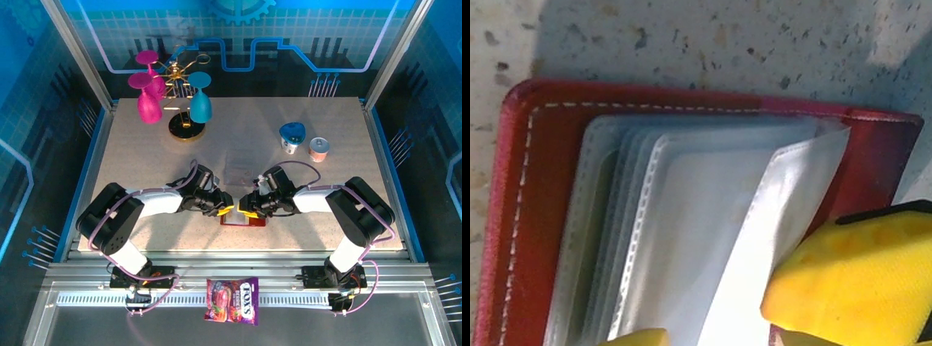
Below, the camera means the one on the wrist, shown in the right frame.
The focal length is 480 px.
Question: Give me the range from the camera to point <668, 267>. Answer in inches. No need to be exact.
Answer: I'd estimate 4in.

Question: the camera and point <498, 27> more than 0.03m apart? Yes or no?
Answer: yes

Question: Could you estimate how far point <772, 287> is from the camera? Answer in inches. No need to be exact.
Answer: Its depth is about 5in.

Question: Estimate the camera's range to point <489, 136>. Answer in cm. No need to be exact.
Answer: Around 7cm.

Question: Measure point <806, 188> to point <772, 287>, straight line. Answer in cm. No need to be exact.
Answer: Best guess: 3cm.

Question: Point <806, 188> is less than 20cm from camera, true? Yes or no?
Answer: yes

